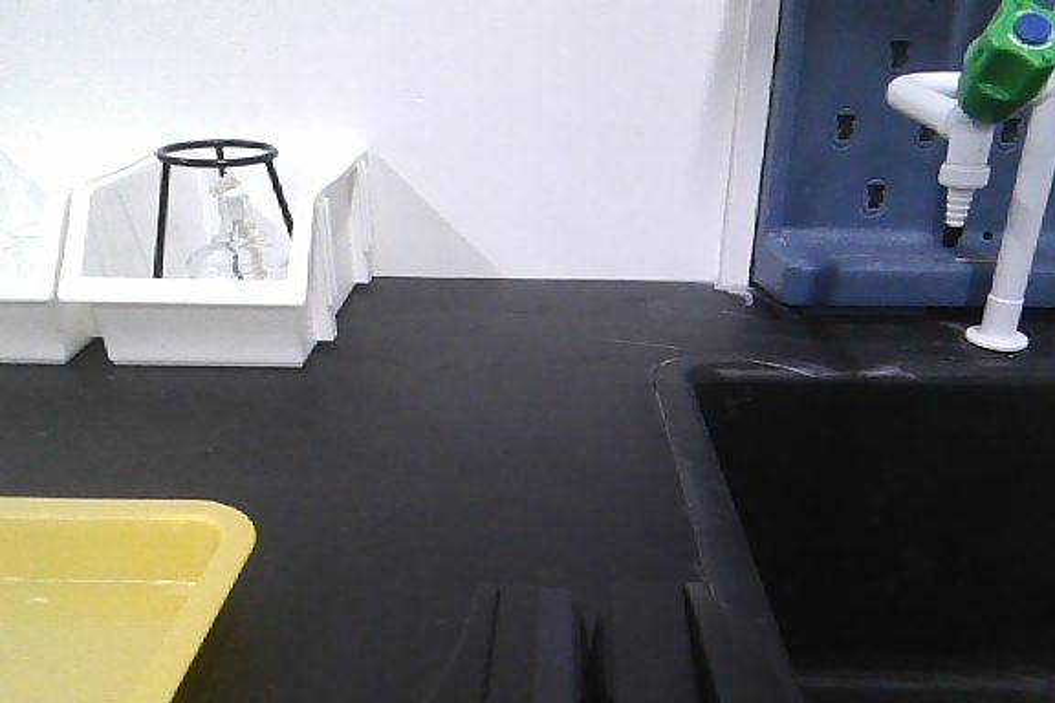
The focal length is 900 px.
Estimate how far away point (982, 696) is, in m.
0.670
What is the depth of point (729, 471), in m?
0.642
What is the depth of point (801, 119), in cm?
73.8
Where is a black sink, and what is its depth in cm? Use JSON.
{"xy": [953, 551], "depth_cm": 69.3}
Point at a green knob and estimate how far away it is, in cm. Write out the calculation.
Location: (1008, 110)
Edge pixels: (973, 42), (1047, 82)
Span in the image = √((1047 − 973)² + (82 − 42)²) = 84 px
Real span ≈ 3.9 cm
Distance from the camera = focal length × real span ÷ span in the image = 900 × 3.9 ÷ 84 = 41.8 cm
